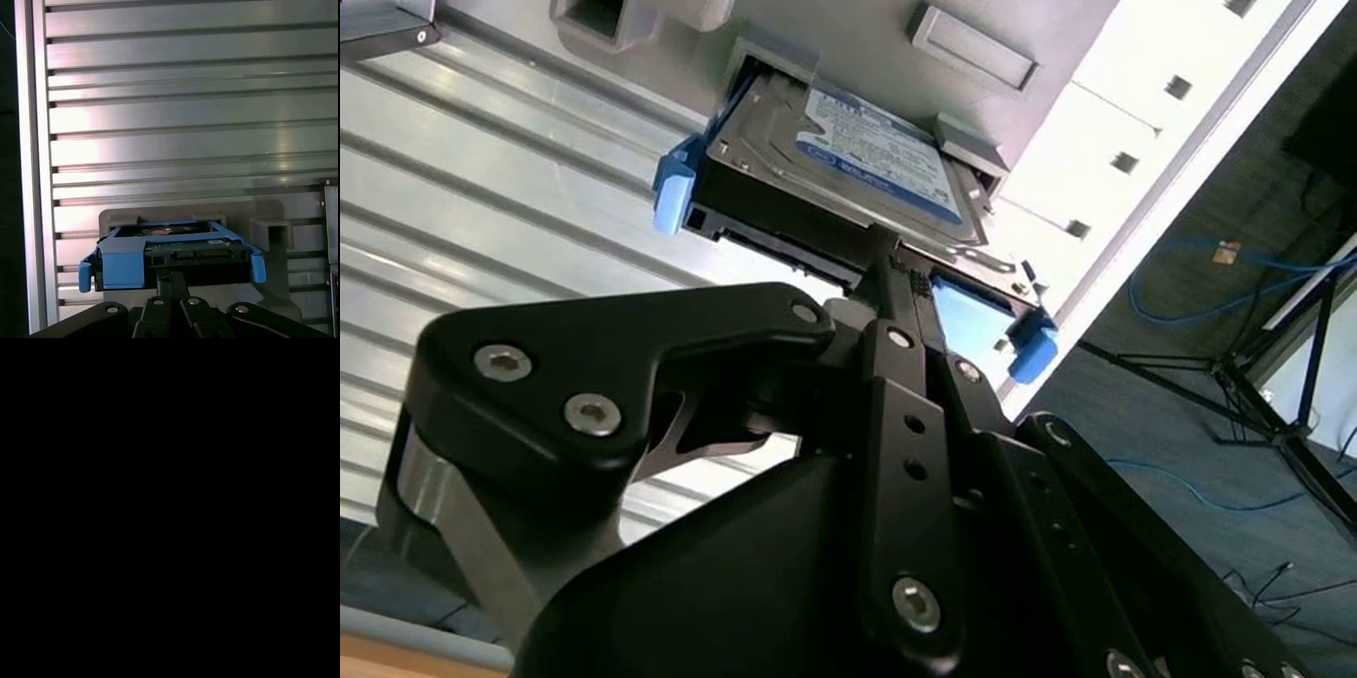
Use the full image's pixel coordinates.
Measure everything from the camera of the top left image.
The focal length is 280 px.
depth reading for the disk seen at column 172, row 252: 18.0cm
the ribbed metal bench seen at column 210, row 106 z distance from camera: 34.1cm
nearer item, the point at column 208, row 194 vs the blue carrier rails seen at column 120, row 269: the blue carrier rails seen at column 120, row 269
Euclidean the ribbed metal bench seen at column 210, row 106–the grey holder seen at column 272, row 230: 16.0cm
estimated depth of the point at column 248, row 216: 33.3cm
